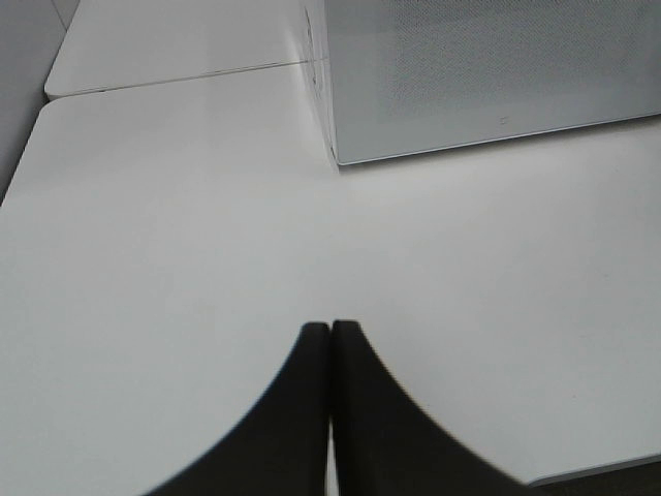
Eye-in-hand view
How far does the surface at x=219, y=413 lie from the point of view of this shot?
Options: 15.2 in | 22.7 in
15.2 in
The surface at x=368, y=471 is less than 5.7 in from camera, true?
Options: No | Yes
Yes
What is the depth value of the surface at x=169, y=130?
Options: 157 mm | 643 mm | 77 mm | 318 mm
643 mm
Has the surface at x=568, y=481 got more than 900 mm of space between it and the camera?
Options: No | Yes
No
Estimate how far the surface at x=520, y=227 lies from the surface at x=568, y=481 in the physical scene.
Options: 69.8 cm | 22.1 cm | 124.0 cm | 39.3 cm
22.1 cm
